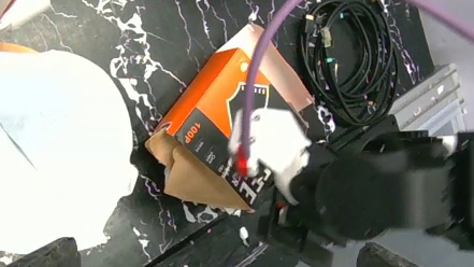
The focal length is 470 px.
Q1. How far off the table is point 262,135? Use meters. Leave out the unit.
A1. 0.193

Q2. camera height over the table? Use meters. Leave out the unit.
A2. 0.482

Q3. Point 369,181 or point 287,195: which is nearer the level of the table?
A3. point 287,195

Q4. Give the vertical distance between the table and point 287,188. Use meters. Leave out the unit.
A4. 0.192

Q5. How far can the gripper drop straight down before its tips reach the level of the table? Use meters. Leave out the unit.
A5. 0.357

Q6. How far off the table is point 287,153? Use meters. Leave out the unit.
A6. 0.195

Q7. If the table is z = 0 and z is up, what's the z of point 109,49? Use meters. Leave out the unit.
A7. 0.000

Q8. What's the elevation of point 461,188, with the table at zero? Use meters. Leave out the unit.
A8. 0.307

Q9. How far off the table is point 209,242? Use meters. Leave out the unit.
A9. 0.000

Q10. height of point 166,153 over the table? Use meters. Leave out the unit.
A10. 0.035

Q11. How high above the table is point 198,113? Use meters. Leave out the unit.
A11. 0.055

